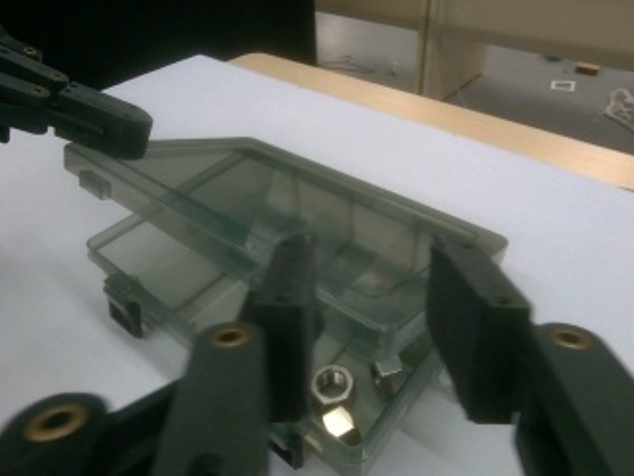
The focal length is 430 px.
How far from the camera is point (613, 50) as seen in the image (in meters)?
1.294

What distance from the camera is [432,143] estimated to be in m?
0.388

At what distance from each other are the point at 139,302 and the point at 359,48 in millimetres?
2503

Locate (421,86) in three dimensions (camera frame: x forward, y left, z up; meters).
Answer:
(1.741, -0.426, 0.619)

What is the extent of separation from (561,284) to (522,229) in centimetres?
5.3

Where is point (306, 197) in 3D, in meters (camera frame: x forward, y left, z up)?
(0.296, 0.007, 0.028)

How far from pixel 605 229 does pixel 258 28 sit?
43.78 inches

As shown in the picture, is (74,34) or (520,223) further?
(74,34)

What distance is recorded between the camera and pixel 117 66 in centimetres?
93.5

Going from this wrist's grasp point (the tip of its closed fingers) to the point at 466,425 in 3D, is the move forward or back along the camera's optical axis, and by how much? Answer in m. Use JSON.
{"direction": "forward", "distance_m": 0.086}

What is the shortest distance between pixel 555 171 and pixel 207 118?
0.337 meters

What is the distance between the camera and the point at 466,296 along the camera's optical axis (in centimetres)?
8.0

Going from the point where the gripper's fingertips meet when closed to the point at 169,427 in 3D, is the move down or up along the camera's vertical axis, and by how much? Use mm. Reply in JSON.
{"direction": "down", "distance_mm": 17}

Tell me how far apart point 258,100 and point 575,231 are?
1.124 feet

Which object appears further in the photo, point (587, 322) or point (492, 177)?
point (492, 177)

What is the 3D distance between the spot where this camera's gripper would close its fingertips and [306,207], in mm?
188

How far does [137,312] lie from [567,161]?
0.380 meters

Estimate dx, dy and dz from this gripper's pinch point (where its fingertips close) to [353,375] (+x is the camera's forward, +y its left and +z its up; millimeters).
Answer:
(107, -6, -64)

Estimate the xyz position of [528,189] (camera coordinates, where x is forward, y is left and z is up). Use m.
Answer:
(0.328, -0.164, 0.038)

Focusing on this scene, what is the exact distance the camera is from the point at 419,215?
24.9 centimetres

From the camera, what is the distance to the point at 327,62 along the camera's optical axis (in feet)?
7.640

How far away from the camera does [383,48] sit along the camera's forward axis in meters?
2.423

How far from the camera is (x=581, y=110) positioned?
1.781 metres

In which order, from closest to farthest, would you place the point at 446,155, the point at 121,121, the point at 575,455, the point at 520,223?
1. the point at 575,455
2. the point at 121,121
3. the point at 520,223
4. the point at 446,155

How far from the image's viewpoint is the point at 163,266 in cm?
24.0

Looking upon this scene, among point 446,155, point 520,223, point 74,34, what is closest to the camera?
point 520,223

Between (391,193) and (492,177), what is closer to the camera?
(391,193)
